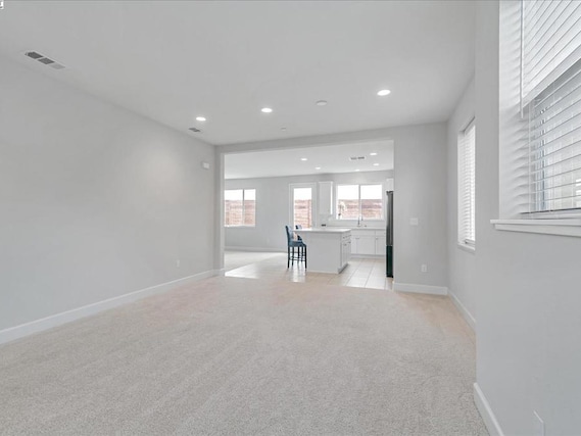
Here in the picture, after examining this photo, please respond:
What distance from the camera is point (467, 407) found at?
1.81 meters

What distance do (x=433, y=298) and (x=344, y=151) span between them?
3.61 meters

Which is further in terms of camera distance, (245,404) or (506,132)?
(245,404)

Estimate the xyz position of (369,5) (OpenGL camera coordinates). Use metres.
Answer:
(0.54, 1.47, -2.07)

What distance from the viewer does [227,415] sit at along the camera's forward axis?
1.69m

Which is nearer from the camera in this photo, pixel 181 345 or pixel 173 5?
pixel 173 5

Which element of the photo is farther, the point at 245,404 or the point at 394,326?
the point at 394,326

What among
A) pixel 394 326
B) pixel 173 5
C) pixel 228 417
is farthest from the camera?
pixel 394 326

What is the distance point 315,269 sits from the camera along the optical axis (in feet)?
20.9

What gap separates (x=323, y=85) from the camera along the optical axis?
128 inches

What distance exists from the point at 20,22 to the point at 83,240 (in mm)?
2148

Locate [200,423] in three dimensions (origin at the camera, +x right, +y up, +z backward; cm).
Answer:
(-50, -113, -161)

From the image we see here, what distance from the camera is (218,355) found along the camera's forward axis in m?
2.41

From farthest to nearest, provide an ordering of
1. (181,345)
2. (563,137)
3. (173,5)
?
(181,345)
(173,5)
(563,137)

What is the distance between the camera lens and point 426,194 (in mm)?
4646

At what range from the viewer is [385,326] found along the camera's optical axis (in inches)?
126

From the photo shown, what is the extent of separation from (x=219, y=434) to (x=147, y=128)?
4.08 meters

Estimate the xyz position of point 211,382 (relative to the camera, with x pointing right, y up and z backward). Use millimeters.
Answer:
(-545, -1132, -2013)

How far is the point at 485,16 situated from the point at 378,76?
141 cm

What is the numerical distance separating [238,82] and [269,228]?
24.5 feet

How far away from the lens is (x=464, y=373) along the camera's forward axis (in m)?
2.22

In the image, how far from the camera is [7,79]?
2.64m

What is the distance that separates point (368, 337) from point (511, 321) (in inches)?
65.4
